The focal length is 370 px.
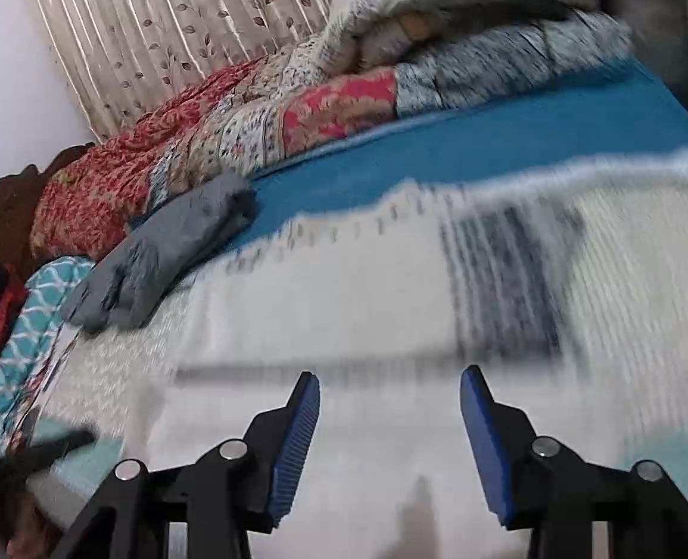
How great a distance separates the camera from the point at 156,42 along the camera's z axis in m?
1.14

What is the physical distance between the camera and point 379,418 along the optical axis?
0.854ft

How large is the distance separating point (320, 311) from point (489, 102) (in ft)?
1.60

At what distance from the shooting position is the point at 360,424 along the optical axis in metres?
0.26

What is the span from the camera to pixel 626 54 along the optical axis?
1.365 feet

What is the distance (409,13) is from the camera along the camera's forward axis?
1.822 feet

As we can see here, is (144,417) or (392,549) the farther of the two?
(144,417)

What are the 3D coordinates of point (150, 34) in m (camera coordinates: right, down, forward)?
(-0.834, -1.001, 1.108)

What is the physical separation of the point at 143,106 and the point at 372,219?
1.51m

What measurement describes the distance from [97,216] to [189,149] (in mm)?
428

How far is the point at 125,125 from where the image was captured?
4.677ft

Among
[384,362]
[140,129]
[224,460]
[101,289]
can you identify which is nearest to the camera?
[224,460]

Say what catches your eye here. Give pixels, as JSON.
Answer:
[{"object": "curtain", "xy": [178, 2]}]

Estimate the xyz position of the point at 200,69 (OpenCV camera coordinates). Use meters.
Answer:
(-0.596, -0.830, 1.217)

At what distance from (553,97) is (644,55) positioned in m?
0.29

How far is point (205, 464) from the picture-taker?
7.2 cm

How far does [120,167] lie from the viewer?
1051 millimetres

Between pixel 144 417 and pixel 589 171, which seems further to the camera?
pixel 144 417
